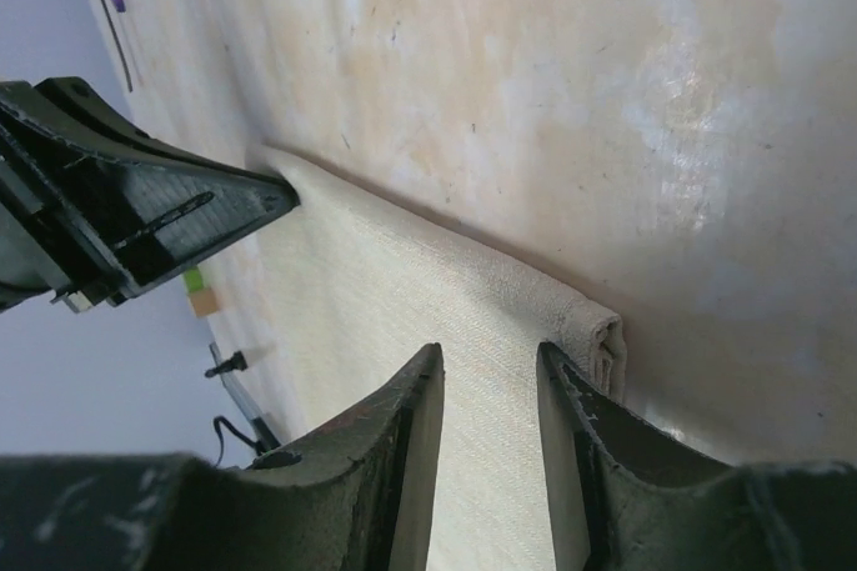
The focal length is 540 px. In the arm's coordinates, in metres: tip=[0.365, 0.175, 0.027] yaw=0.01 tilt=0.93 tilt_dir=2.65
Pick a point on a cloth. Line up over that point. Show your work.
Cloth: at (386, 285)
Where the gripper would land: (517, 341)
Gap right in the picture ≈ -0.079 m
Gap up in the picture ≈ -0.014 m (as if seen from straight overhead; perspective puts the point's pixel above the landing spot)
Picture right, in the arm's axes = (cos(yaw), sin(yaw)) = (cos(0.01), sin(0.01)) = (1.000, 0.010)
Picture up, in the arm's axes = (-sin(yaw), cos(yaw)) = (-0.010, 1.000)
Move = gap right * picture right + gap up * picture up = -0.079 * (1.000, 0.010) + (-0.014) * (-0.010, 1.000) = (-0.079, -0.015) m
Goal = tip + move = (0.365, 0.175) + (-0.079, -0.015) = (0.286, 0.160) m
Distance to move = sqrt((-0.079)^2 + (-0.015)^2) = 0.080 m
Lined up already (within 0.02 m)? 0.080 >= 0.02, so no
